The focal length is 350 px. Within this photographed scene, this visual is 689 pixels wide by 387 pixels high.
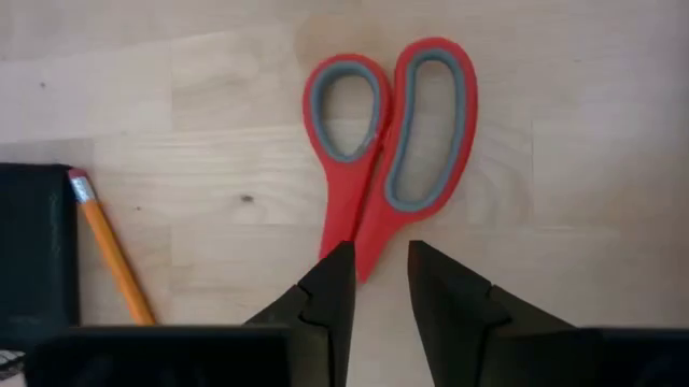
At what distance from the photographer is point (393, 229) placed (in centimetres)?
14.8

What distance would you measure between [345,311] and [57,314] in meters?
0.20

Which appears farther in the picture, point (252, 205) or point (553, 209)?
point (252, 205)

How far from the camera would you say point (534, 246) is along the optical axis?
0.14 m

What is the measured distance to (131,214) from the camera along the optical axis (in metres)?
0.19

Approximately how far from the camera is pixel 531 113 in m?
0.14

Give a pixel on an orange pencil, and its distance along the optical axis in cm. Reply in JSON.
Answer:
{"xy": [107, 258], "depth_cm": 18.3}

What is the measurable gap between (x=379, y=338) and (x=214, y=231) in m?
0.10

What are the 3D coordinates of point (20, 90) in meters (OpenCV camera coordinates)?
(-0.190, -0.061, 0.202)

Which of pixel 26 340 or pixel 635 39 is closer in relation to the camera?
pixel 635 39

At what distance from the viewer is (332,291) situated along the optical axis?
0.231 ft

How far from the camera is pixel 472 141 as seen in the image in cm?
13.9

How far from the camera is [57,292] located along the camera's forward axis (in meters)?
0.19

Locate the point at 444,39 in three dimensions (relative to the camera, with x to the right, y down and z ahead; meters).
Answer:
(0.039, -0.062, 0.137)

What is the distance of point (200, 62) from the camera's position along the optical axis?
0.18 meters

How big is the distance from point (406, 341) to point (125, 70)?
7.85 inches

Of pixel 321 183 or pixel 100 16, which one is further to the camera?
pixel 100 16

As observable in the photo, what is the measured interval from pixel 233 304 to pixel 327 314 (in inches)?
5.03
